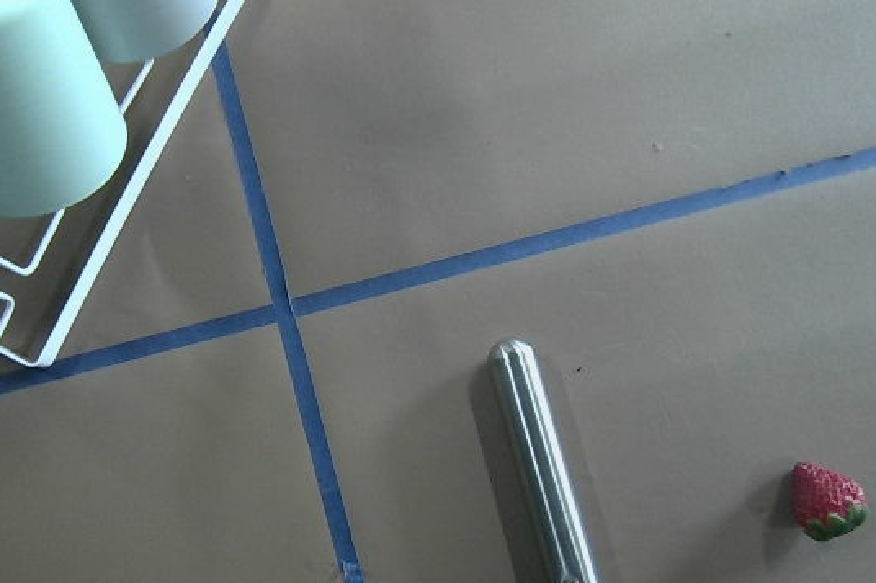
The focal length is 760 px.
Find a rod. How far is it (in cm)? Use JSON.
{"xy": [563, 536], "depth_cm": 35.8}
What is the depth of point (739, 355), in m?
0.382
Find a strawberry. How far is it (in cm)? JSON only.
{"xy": [826, 498], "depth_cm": 35.1}
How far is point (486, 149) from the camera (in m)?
0.391
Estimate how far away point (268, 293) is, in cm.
38.5
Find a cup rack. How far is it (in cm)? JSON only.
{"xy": [54, 293], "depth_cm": 38.3}
